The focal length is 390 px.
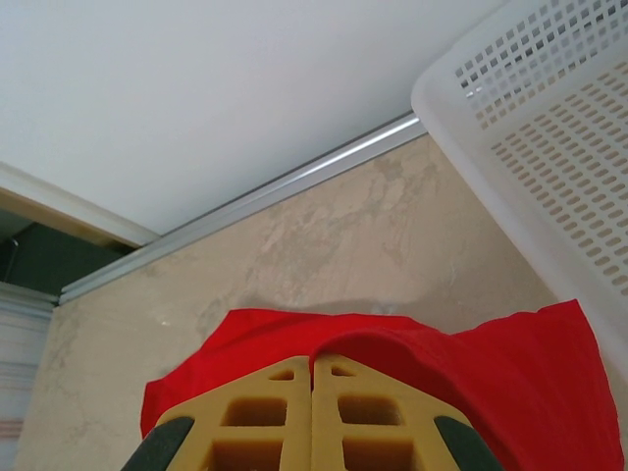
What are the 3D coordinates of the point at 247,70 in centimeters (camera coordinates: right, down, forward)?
(-7.9, -20.2, 47.7)

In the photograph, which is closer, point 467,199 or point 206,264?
point 467,199

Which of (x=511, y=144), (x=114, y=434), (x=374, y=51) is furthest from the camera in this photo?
(x=114, y=434)

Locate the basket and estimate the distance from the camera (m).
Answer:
(549, 147), 0.372 m

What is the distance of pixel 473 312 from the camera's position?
35.8 cm

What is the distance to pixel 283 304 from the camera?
486 millimetres

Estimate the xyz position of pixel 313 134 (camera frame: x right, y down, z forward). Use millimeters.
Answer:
(3, -148, 581)

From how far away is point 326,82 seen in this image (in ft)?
1.644

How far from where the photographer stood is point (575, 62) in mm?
375

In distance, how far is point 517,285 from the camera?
346 millimetres

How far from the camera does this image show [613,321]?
0.299 meters

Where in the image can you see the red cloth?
[510,373]

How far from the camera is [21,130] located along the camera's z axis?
53.9cm

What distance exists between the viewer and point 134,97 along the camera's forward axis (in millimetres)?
502

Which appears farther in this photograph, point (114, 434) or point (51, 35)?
point (114, 434)

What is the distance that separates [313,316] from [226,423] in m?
0.392

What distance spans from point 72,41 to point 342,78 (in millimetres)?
317

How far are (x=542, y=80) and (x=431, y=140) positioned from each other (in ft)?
0.408

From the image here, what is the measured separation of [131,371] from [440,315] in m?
0.480
